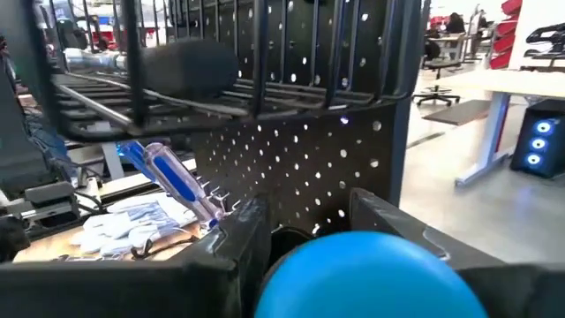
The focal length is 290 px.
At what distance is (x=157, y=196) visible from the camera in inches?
23.79

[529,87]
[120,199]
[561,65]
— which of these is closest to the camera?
[120,199]

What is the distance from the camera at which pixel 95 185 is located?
0.677 meters

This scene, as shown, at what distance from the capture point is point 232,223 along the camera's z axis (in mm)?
77

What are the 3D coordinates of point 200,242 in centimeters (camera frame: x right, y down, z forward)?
(-1.8, 1.9, 6.7)

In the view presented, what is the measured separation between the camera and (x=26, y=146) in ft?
1.593

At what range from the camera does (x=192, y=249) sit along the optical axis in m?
0.064

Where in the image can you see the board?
(300, 168)

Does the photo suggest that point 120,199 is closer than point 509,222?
Yes

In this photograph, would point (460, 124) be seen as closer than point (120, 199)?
No

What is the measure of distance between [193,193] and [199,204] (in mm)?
14

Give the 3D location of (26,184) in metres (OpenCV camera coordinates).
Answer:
(-0.434, 0.043, 0.488)

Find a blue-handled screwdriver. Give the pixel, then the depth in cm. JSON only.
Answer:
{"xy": [172, 180], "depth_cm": 29.7}

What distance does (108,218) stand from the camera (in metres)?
0.546

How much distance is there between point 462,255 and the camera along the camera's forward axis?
6.1 cm

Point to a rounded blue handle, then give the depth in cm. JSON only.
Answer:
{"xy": [371, 274], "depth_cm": 5.3}

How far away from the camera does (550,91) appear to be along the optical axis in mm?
1496

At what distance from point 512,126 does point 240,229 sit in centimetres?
317.5

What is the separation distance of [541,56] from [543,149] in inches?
28.32
